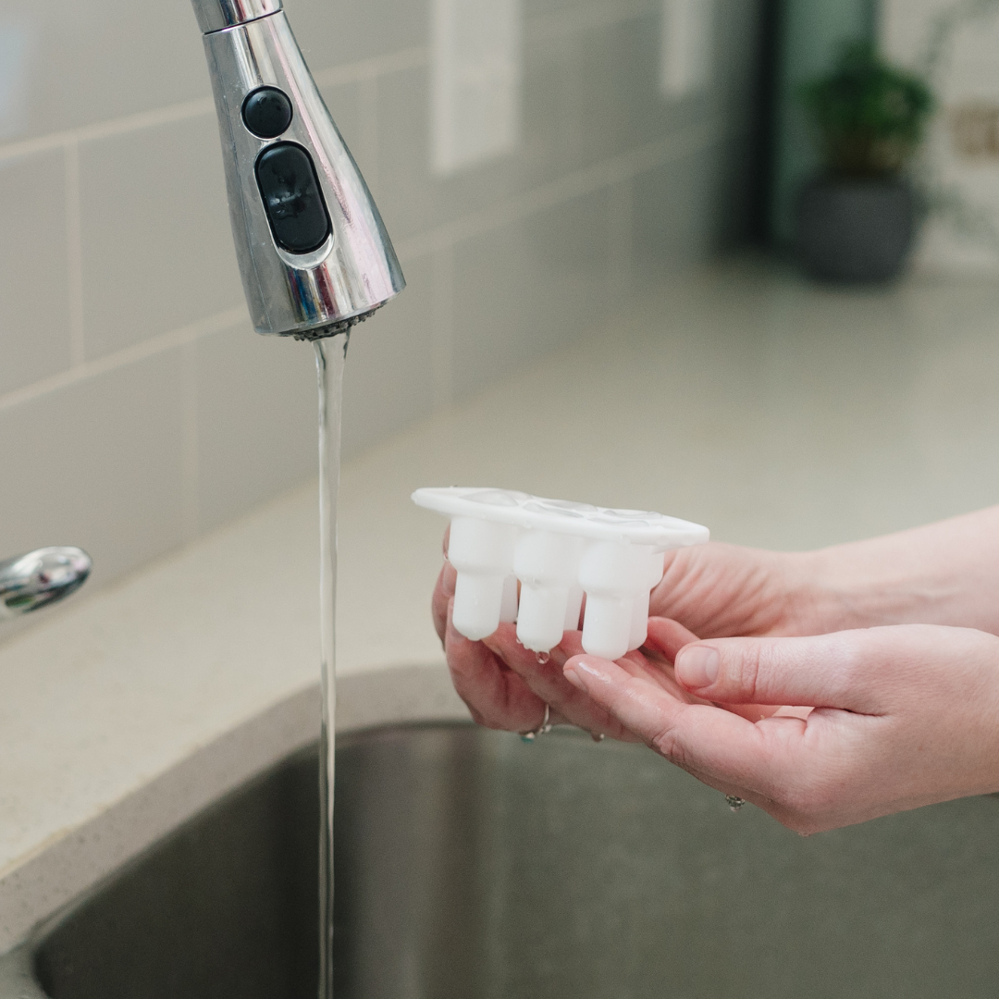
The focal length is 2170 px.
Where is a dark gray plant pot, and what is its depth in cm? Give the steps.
Location: (856, 228)
Edge pixels: (796, 239), (916, 217)
Apparent size = √((916 − 796)² + (239 − 217)²) = 122 px
True size ≈ 10.5 cm
Depth = focal length × true size ÷ apparent size = 2170 × 10.5 ÷ 122 = 186.8 cm
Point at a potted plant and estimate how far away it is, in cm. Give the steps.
Location: (862, 167)
Edge pixels: (850, 279), (874, 48)
Apparent size = √((874 − 850)² + (279 − 48)²) = 232 px
True size ≈ 20.1 cm
Depth = focal length × true size ÷ apparent size = 2170 × 20.1 ÷ 232 = 188.0 cm
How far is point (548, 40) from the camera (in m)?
1.582
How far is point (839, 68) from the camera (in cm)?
186.9
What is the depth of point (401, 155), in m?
1.410
